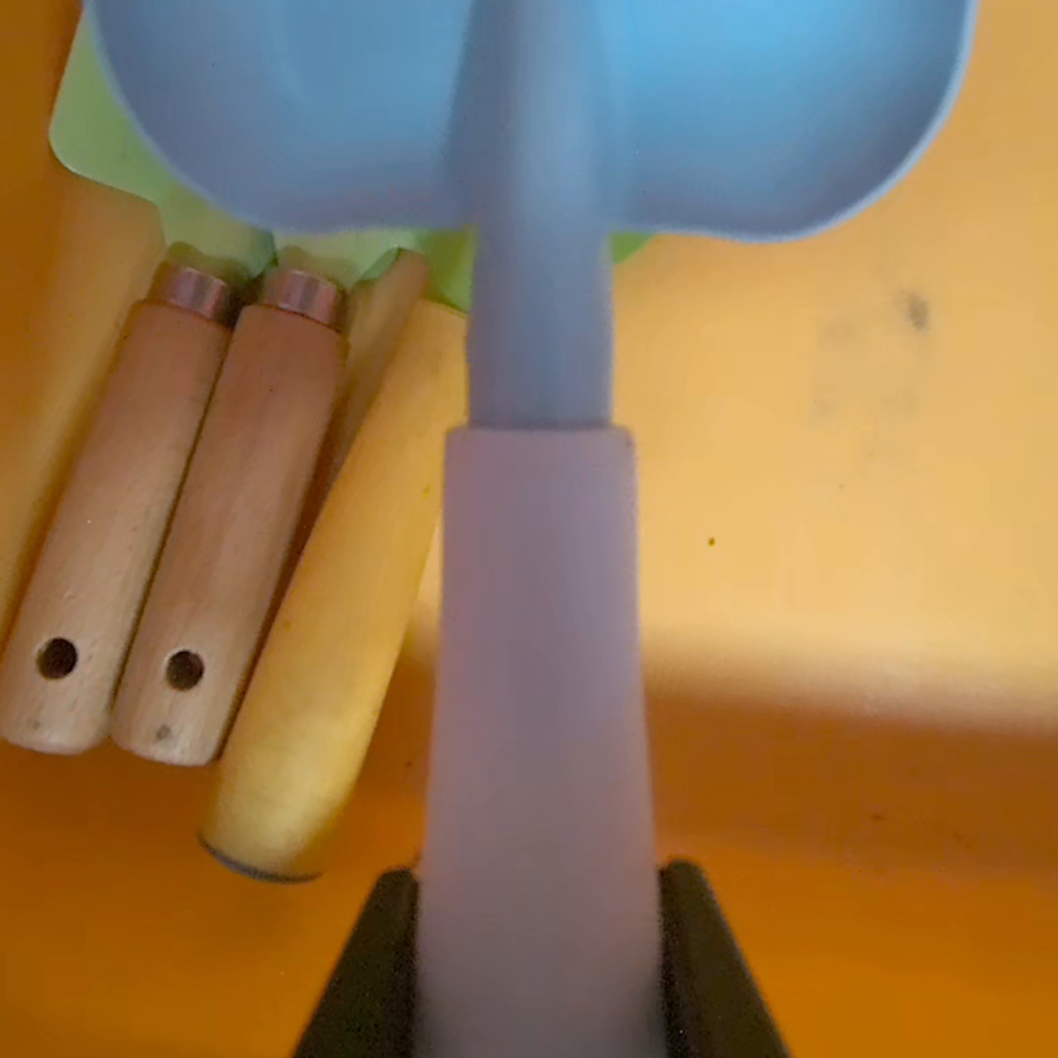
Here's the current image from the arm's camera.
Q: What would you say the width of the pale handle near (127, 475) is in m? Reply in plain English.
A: The width across the pale handle near (127, 475) works out to 0.019 meters.
